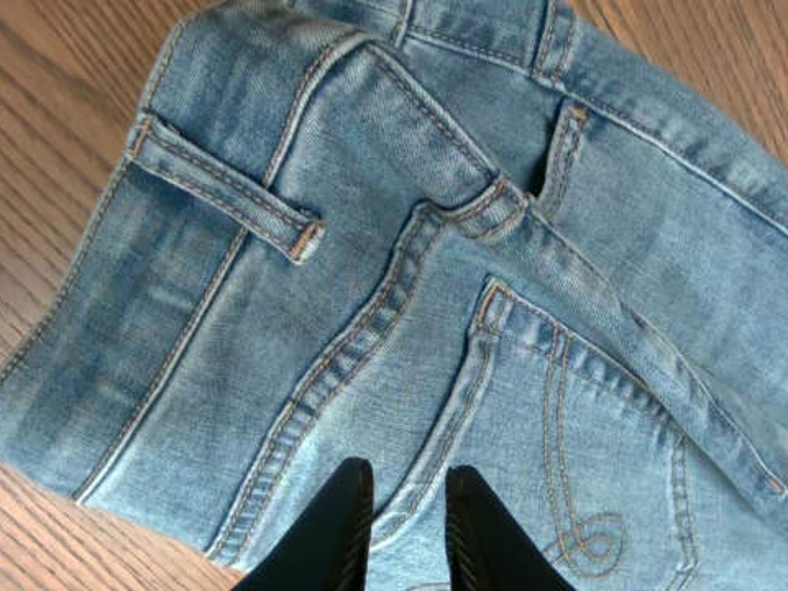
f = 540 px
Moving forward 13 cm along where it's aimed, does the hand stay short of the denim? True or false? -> False.
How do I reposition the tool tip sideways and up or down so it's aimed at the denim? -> Right by 1.4 cm, up by 0.6 cm.
